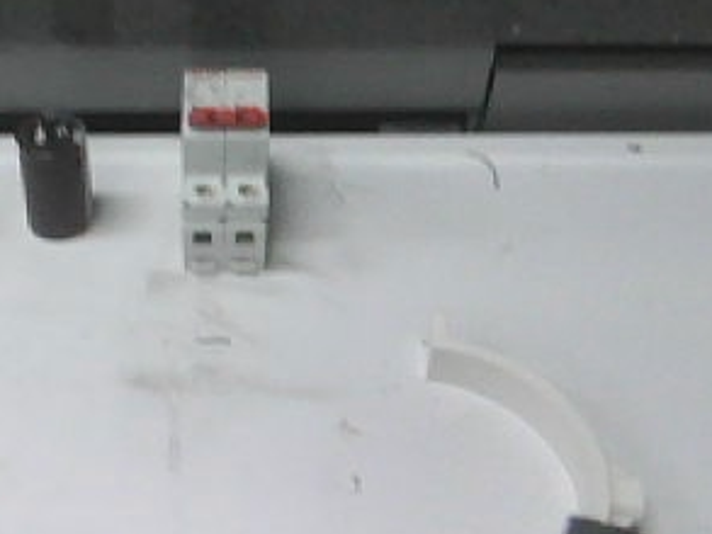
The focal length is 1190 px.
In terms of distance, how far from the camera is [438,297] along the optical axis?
50.9 cm

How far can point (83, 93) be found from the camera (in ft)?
1.83

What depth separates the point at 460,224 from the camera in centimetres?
54.1

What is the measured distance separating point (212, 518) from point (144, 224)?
15.6cm

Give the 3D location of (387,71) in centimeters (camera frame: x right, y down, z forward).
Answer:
(1.4, -9.0, 56.5)

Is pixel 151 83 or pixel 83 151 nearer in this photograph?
pixel 83 151

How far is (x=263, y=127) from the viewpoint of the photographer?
47.3 centimetres

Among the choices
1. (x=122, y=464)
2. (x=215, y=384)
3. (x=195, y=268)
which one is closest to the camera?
(x=122, y=464)

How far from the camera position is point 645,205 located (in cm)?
55.8

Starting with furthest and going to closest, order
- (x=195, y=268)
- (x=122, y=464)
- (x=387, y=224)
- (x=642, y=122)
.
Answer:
(x=642, y=122) > (x=387, y=224) > (x=195, y=268) > (x=122, y=464)

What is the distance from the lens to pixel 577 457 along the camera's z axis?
44.8 cm

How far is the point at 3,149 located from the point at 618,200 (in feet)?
0.93

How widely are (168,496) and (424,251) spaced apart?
0.542ft

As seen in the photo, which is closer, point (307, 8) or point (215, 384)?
point (215, 384)

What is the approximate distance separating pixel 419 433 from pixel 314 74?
7.50 inches

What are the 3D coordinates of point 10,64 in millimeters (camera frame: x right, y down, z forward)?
(-158, -94, 540)

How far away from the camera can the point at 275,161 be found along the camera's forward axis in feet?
1.84

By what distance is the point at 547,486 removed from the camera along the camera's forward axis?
447 mm

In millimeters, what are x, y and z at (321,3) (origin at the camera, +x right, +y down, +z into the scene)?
(-15, -113, 521)

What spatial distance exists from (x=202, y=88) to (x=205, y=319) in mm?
94

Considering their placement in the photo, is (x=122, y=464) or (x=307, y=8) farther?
(x=307, y=8)

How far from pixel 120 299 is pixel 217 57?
12.4 centimetres

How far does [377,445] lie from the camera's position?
0.45 meters
